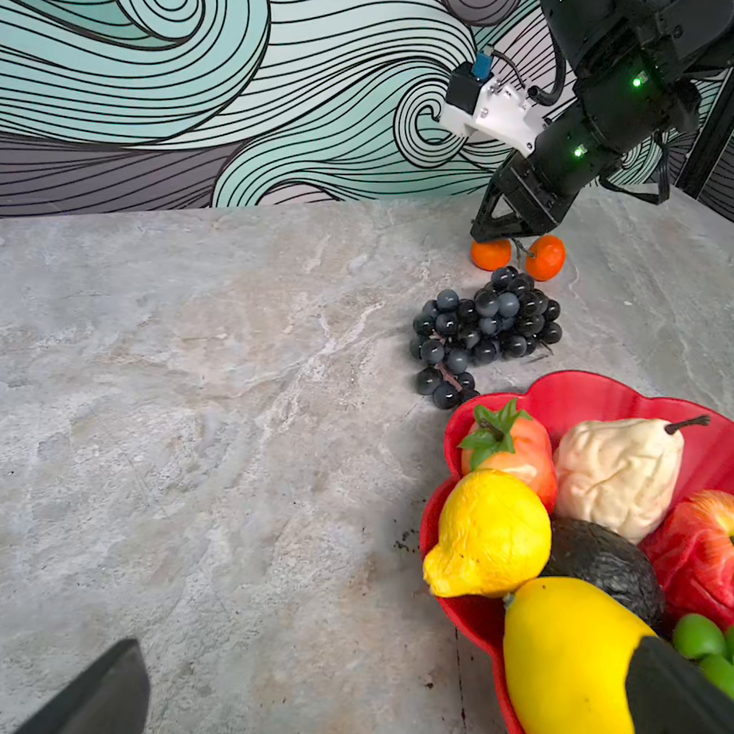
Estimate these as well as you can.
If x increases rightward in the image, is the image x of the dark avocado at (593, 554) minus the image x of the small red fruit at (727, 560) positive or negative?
negative
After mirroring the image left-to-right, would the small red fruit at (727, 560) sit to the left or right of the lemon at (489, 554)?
left
